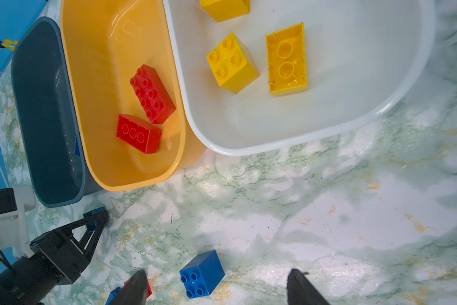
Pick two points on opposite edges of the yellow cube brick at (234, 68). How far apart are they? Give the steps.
Physical span ≈ 4.5 cm
Edges: (216, 46), (247, 85)
Apparent span = √((247 - 216)² + (85 - 46)²) = 50 px
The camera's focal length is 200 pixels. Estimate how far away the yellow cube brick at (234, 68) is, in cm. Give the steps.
Distance from the camera = focal length · physical span / apparent span = 200 · 4.5 / 50 = 18.0 cm
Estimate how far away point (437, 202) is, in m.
0.158
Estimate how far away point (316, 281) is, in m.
0.206
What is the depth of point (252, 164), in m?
0.226
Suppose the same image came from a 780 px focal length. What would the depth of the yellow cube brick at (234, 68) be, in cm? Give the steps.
Distance from the camera = focal length · physical span / apparent span = 780 · 4.5 / 50 = 70.2 cm
